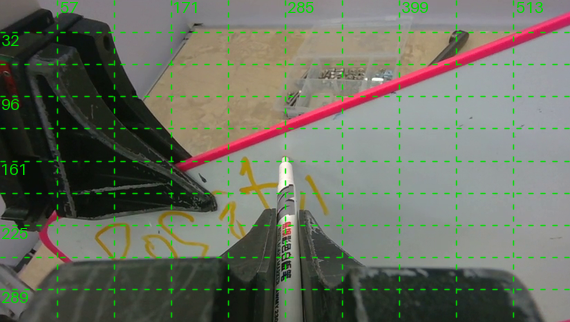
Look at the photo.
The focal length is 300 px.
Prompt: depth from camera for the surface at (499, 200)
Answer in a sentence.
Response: The surface at (499, 200) has a depth from the camera of 0.191 meters.

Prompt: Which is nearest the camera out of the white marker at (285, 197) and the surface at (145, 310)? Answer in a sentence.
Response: For the white marker at (285, 197) versus the surface at (145, 310), closer to the camera is the surface at (145, 310).

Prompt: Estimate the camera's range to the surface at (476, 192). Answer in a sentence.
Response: The surface at (476, 192) sits 0.189 meters from the camera.

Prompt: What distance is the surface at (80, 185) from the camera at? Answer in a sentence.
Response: Relative to the camera, the surface at (80, 185) sits at a depth of 0.163 meters.

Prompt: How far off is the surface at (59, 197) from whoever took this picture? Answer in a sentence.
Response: In this image, the depth of the surface at (59, 197) is roughly 0.159 meters.

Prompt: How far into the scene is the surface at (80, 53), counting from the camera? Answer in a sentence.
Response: The distance between the lens and the surface at (80, 53) is 0.153 meters.

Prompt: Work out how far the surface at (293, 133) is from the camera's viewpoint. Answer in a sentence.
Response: The z-distance from the camera to the surface at (293, 133) is 0.176 meters.

